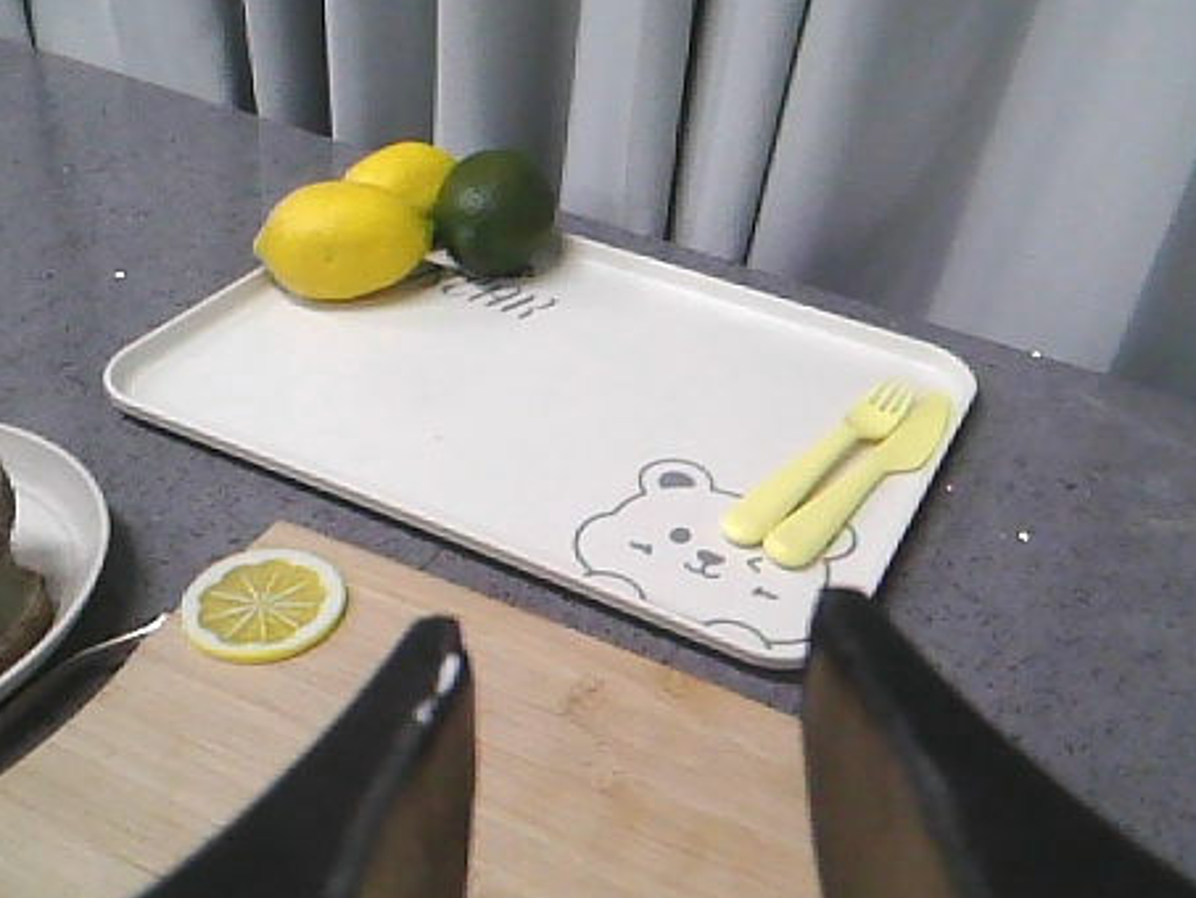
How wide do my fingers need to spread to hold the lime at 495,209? About 0.068 m.
